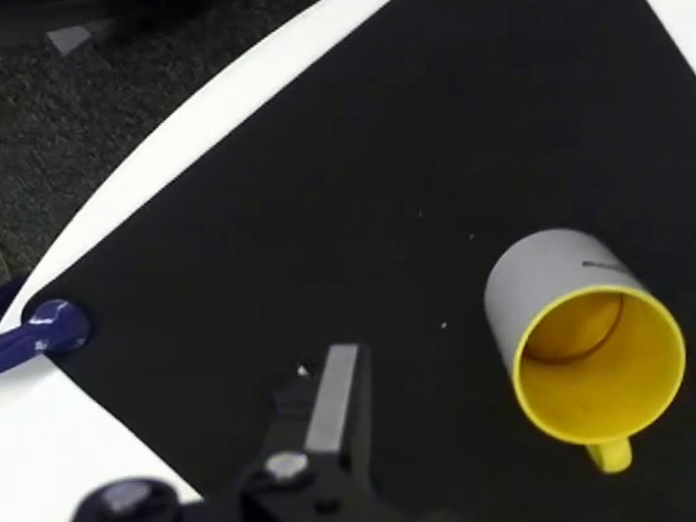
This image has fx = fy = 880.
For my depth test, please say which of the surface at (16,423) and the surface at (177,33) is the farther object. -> the surface at (177,33)
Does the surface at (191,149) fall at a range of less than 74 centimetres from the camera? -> yep
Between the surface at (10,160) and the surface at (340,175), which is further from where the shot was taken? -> the surface at (10,160)
